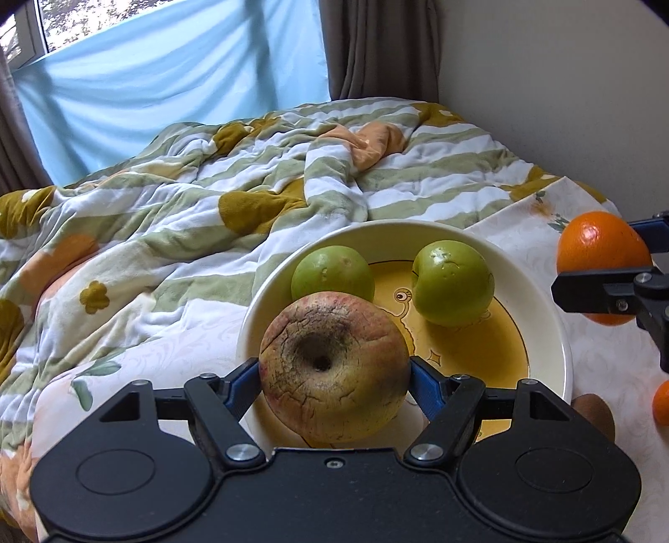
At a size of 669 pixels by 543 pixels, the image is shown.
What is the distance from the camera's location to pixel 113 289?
454 millimetres

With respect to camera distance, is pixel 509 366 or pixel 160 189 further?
pixel 160 189

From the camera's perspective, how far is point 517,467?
0.167 feet

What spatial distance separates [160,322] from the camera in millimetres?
434

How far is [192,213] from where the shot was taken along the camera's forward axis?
1.755 feet

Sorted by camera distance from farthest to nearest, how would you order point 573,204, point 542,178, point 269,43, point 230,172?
point 269,43
point 230,172
point 542,178
point 573,204

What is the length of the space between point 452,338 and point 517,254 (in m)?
0.11

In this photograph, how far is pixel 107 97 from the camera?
2.570 ft

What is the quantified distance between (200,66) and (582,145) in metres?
1.30

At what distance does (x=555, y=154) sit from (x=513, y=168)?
0.24m

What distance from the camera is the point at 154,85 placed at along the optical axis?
847mm

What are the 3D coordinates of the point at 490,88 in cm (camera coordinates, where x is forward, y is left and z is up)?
(77.1, -51.0, 67.3)

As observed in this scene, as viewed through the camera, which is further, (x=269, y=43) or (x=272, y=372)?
(x=269, y=43)

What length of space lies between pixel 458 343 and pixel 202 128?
1016 mm

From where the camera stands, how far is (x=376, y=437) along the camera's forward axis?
0.487 ft

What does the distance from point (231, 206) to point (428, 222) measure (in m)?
0.41

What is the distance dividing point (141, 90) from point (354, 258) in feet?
4.13

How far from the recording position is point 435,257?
169mm

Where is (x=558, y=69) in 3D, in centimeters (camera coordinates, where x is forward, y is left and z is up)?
(49.6, -59.0, 59.0)

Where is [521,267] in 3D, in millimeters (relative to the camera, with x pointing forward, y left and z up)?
(183, -125, 17)

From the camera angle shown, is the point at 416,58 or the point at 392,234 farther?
the point at 416,58

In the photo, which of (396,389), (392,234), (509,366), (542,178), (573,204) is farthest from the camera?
(542,178)

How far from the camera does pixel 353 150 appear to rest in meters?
0.65
